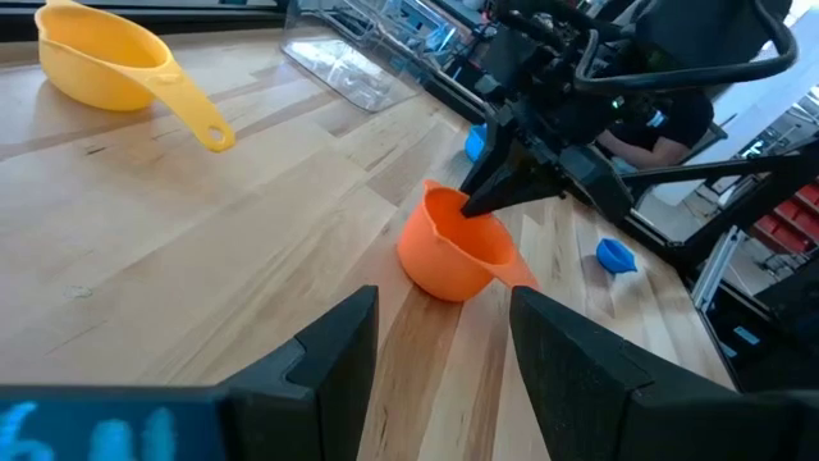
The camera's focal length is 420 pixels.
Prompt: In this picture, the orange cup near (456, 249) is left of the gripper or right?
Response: right

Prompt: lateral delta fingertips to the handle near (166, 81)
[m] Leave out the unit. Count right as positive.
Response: -0.172

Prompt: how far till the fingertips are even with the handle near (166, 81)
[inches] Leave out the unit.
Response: 7.5

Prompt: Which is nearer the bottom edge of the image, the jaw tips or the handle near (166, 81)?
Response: the jaw tips

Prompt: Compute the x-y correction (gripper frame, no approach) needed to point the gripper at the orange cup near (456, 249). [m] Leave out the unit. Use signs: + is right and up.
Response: (0.019, -0.050)

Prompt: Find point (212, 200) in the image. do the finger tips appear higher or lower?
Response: lower

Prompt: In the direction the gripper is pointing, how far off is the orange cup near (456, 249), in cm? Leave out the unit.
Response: 16.5

